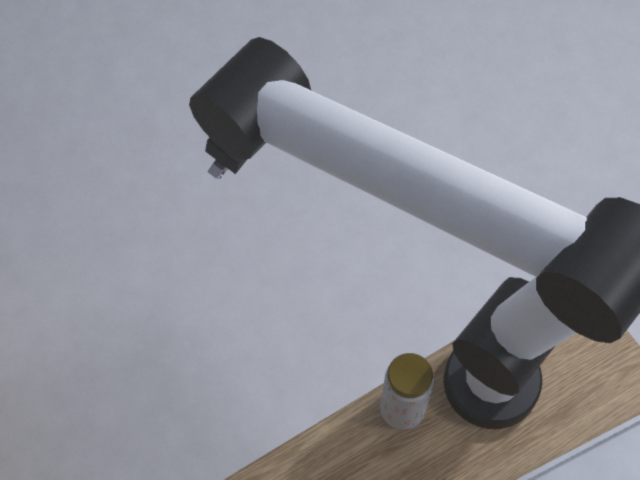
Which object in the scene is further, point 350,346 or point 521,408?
point 350,346

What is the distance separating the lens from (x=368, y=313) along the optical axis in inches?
102.92

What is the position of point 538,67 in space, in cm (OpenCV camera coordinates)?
(54.7, -43.1, 291.3)

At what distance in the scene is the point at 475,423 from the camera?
66.48 inches

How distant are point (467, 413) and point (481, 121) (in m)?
1.298

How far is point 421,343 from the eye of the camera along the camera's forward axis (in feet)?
8.474

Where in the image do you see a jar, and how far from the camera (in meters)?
(406, 391), 1.564 meters

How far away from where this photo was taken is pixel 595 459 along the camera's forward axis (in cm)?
167.6

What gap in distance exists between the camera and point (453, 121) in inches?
111.85

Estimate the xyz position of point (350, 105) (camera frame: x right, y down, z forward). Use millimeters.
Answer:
(75, -330, 2860)

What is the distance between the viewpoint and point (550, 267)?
123.2cm

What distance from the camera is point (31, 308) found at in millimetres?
2614

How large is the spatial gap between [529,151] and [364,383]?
2.349 feet

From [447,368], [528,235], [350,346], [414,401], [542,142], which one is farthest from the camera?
[542,142]

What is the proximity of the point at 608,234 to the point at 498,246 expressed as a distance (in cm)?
12.6

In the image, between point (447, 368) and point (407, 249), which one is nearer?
point (447, 368)

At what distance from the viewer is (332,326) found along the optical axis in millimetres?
2600

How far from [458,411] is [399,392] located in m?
0.166
